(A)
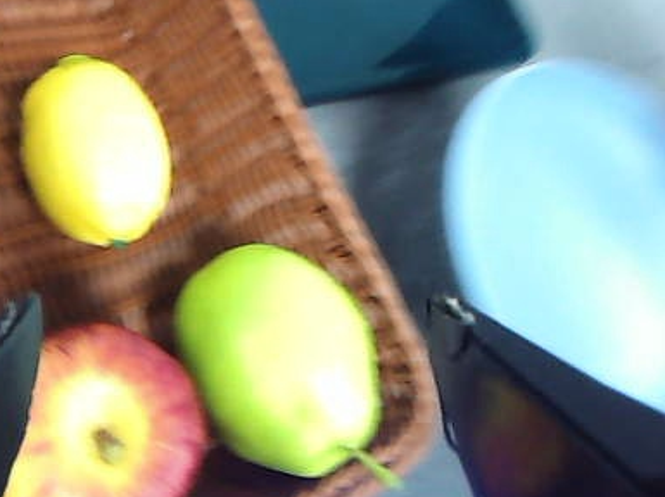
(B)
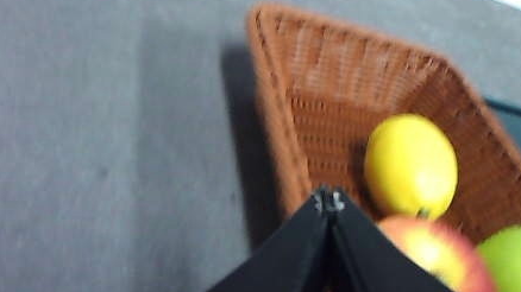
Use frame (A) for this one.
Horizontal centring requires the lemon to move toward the right.
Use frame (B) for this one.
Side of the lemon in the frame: right.
